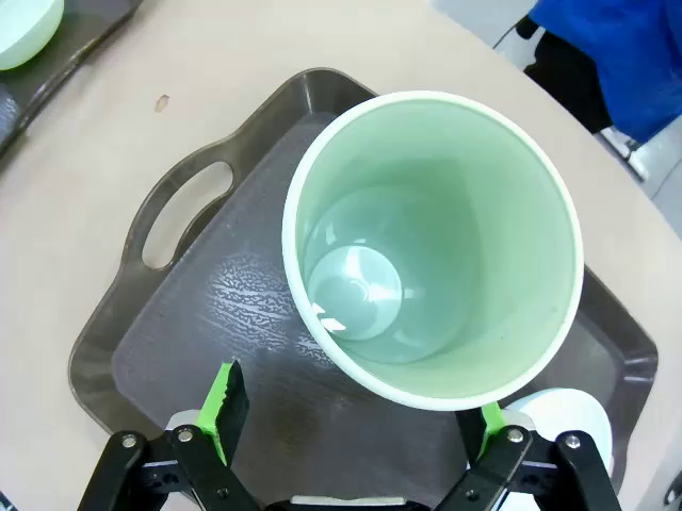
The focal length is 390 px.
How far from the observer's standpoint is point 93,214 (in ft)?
0.794

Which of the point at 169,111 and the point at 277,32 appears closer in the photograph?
the point at 169,111

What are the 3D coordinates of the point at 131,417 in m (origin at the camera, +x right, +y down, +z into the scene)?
(-0.141, 0.101, 0.213)

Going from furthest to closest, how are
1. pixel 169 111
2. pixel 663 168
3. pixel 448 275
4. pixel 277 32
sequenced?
pixel 663 168 → pixel 277 32 → pixel 169 111 → pixel 448 275

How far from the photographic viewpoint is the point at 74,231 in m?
0.238

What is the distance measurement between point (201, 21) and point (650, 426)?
57.1 cm

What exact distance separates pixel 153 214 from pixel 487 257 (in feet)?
0.627

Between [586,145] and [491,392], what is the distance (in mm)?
327

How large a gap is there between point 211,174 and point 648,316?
405mm

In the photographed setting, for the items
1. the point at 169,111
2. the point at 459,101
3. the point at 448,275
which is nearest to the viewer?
the point at 459,101

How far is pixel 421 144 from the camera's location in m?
0.126

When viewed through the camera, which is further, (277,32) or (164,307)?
(277,32)

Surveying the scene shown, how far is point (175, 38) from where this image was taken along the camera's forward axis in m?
0.273

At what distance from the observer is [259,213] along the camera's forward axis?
254 millimetres

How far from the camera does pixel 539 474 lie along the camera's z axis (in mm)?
87

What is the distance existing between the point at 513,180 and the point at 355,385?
0.563ft

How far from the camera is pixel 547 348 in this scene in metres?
0.097

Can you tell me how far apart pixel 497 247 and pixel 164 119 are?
253mm

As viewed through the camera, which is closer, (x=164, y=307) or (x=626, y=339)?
(x=164, y=307)

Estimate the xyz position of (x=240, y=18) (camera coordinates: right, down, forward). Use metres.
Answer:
(-0.093, -0.216, 0.284)

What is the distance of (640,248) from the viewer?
0.988 feet

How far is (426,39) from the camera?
0.303m

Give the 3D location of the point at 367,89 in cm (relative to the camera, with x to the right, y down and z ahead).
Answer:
(1.5, -12.2, 25.2)
